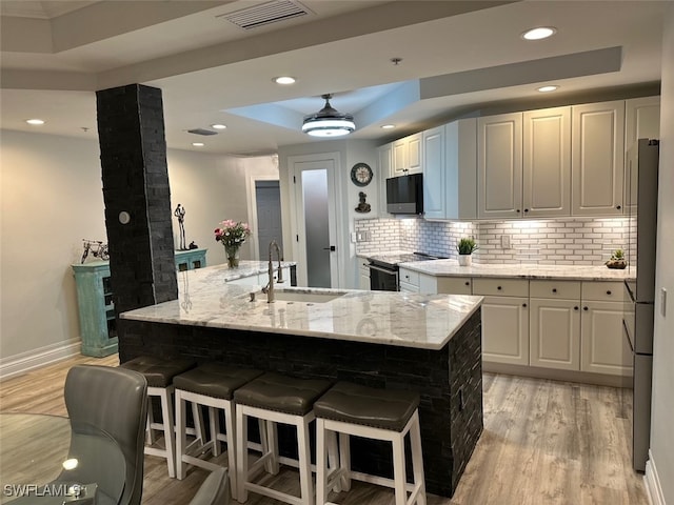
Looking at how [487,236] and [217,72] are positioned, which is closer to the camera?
[217,72]

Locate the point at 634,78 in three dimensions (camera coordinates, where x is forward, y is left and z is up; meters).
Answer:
(3.33, -2.22, 1.30)

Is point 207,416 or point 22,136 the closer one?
point 207,416

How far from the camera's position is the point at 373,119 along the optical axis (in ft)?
15.6

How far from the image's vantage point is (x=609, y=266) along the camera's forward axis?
3.77 m

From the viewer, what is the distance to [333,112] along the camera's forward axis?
4020mm

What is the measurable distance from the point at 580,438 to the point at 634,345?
809 mm

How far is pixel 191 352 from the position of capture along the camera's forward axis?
293 centimetres

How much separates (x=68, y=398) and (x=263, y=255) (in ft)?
19.2

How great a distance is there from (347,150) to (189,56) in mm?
3160

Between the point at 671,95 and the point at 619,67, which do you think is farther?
the point at 619,67

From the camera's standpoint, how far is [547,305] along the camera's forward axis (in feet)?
12.0

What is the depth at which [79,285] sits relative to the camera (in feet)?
16.0

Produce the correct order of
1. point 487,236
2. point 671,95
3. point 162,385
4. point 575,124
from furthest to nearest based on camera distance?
point 487,236 → point 575,124 → point 162,385 → point 671,95

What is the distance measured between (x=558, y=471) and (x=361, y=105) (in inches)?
153

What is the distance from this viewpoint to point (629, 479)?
241 centimetres

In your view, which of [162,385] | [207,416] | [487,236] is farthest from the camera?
[487,236]

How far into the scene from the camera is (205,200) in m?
6.75

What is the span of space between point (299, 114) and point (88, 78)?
96.4 inches

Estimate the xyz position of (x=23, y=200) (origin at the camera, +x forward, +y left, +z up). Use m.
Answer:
(4.55, 3.19, 0.53)

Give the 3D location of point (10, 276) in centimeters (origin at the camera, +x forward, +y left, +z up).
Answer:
(447, 327, -24)

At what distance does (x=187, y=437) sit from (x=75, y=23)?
263 centimetres

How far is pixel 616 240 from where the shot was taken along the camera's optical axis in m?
3.88
